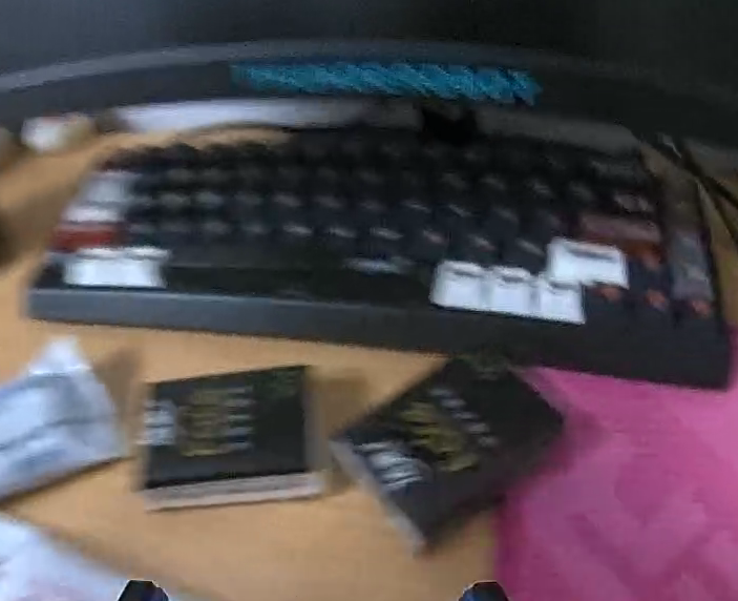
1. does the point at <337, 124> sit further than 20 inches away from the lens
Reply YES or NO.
NO.
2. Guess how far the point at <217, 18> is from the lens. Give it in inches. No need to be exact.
6 inches.
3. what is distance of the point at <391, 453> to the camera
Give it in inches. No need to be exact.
8 inches.
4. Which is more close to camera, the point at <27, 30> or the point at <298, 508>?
The point at <27, 30>.
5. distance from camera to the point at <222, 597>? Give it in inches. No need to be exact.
7 inches.
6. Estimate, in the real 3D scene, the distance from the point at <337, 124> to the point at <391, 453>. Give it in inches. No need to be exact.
9 inches.
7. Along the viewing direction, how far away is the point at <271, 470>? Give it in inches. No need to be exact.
8 inches.
